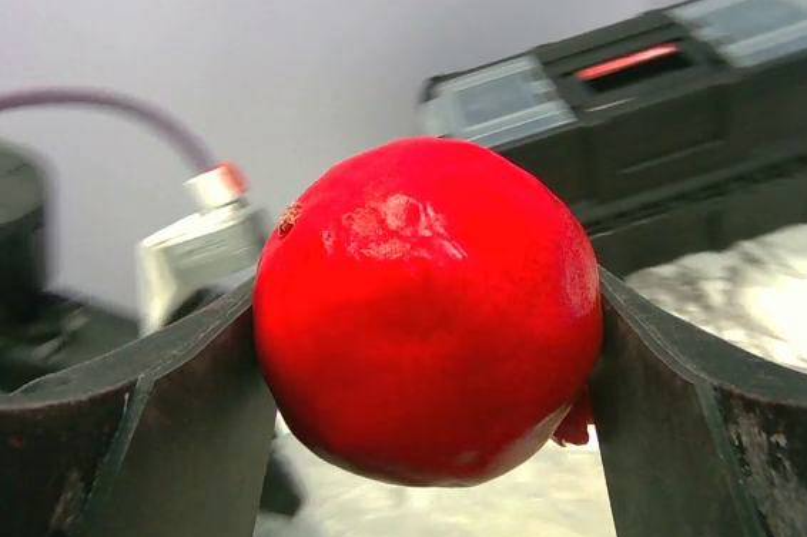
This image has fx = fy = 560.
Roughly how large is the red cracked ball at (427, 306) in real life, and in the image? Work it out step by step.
Real size ~ 6.6 cm
Edge pixels: (427, 138), (427, 485)
Size in the image = 485 - 138 = 347 px
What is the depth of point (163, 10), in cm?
53.0
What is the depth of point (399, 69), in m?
0.68
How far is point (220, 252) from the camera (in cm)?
25.7
